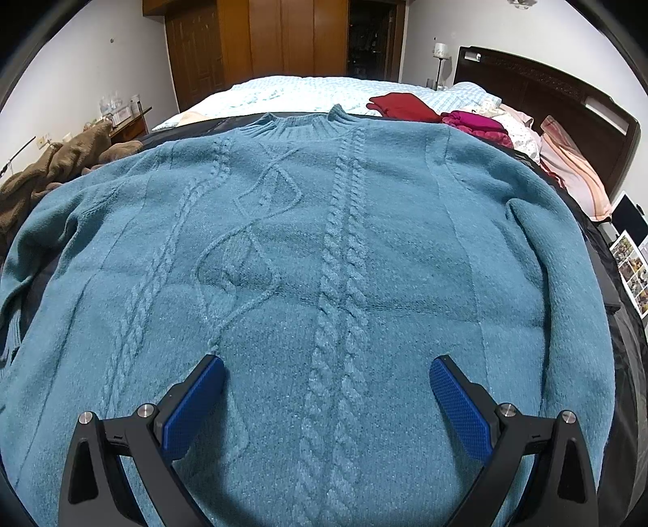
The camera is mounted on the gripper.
Give me the depth of point 121,203. Tell me briefly. The camera is 19.9 cm from point 121,203.
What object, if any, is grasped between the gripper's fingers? Nothing
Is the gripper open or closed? Open
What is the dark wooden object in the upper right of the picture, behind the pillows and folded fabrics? A bed headboard
